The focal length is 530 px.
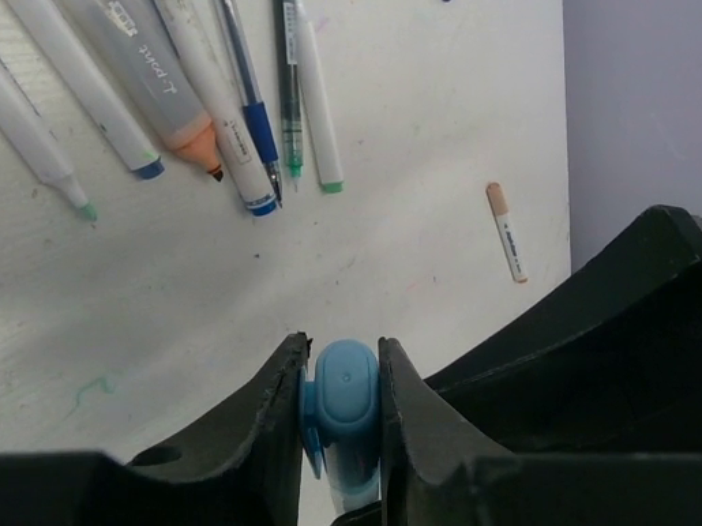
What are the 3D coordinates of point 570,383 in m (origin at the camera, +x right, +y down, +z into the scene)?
(0.063, 0.034, 0.149)

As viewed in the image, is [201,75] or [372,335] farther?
[372,335]

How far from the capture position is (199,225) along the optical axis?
9.83 inches

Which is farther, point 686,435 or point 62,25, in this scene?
point 62,25

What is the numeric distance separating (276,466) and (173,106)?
172mm

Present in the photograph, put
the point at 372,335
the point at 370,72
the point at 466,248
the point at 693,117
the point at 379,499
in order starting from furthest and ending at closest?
the point at 693,117
the point at 466,248
the point at 372,335
the point at 370,72
the point at 379,499

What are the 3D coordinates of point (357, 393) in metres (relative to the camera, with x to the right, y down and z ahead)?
(0.002, 0.028, 0.116)

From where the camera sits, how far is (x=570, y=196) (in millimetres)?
681

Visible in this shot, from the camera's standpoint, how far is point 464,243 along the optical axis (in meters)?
0.45

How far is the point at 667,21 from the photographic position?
53.6 centimetres

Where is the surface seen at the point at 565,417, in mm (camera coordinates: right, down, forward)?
(62, 45, 152)

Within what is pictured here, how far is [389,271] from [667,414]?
0.26m

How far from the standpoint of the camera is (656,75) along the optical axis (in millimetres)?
563

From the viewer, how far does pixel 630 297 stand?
0.440 feet

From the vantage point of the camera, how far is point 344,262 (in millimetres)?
331

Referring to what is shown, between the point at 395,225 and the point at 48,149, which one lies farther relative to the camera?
the point at 395,225

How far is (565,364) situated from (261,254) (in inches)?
6.86

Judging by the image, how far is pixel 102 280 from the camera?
0.22 metres

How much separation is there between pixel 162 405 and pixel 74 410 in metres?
0.04

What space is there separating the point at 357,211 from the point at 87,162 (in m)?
0.17

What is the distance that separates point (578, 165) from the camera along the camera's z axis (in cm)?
65.6

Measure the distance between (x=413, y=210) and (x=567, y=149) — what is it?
0.37 meters

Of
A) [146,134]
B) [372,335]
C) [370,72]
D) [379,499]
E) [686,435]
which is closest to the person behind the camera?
[686,435]
